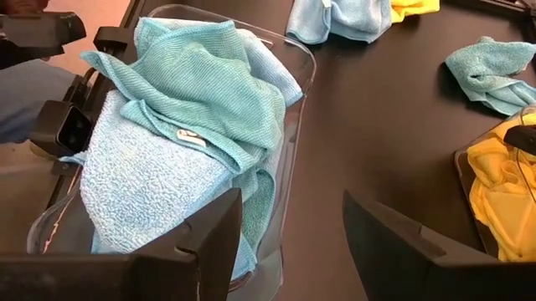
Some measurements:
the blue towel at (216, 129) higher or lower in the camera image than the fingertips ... higher
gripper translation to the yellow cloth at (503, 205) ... right 27.0 cm, down 11.7 cm, forward 18.6 cm
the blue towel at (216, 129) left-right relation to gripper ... left
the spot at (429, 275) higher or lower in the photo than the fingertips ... lower
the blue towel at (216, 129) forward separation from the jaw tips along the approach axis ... 12.4 cm
